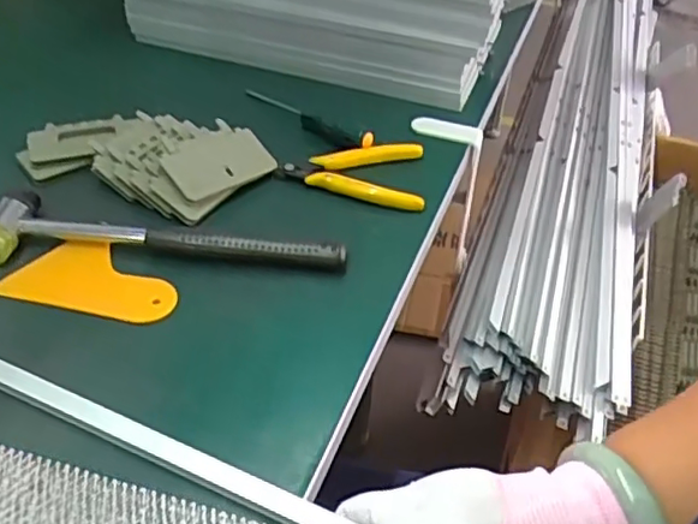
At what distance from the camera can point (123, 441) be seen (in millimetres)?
368

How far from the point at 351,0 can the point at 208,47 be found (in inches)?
6.43

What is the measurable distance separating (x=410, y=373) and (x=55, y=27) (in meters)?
0.82

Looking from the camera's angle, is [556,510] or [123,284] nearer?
[556,510]

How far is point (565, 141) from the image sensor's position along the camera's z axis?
0.89m

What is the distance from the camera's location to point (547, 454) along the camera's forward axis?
65.2 cm

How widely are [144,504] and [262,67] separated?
465 millimetres

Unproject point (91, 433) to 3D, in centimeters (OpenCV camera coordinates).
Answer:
(-13.4, 8.9, 37.4)

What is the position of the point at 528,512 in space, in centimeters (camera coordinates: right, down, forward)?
(7.5, 10.4, 29.1)

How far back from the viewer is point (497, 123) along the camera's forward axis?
73.93 inches

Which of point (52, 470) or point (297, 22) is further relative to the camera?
point (297, 22)

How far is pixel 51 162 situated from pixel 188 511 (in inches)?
12.33

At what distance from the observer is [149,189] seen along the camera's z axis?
50.5cm

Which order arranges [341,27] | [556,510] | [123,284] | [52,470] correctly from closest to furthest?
1. [556,510]
2. [52,470]
3. [123,284]
4. [341,27]

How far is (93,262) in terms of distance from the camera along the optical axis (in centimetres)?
46.9

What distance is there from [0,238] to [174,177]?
118 mm

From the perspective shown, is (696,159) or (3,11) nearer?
(3,11)

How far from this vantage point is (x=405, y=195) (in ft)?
1.70

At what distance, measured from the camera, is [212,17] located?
0.67 m

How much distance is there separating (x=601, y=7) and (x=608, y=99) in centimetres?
34.1

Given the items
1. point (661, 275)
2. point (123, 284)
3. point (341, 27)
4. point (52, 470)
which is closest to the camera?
point (52, 470)

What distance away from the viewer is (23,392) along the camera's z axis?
387mm

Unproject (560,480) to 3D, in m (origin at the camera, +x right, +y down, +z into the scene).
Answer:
(0.094, 0.097, 0.308)
